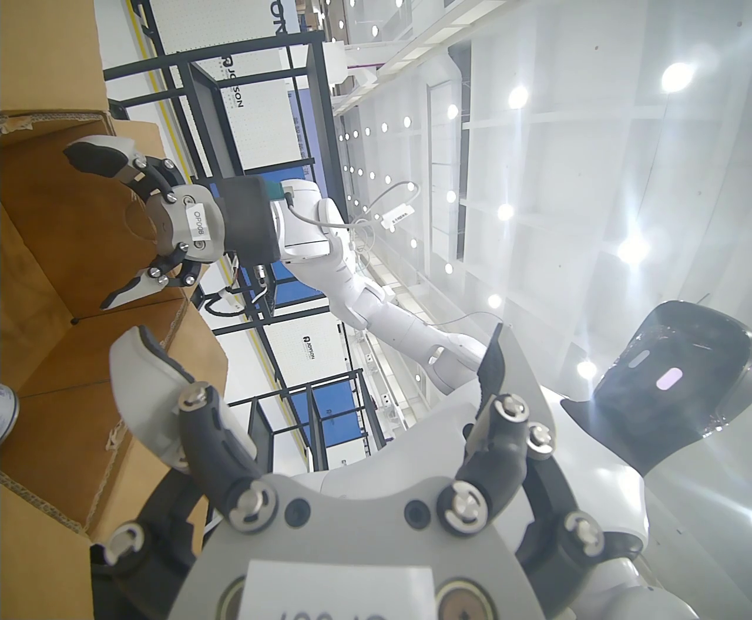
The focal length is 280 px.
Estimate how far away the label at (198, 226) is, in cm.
25.8
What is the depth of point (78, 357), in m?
0.30
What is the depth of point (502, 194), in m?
4.75
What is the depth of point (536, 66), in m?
3.73
